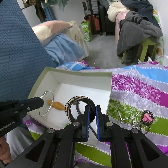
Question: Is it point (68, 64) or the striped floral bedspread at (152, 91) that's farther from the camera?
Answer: Point (68, 64).

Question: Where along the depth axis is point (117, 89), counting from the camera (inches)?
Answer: 11.2 in.

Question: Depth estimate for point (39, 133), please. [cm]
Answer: 19.4 cm.

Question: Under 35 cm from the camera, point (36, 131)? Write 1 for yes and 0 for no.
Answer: 1

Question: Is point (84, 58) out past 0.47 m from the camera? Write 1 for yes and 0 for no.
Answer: 1

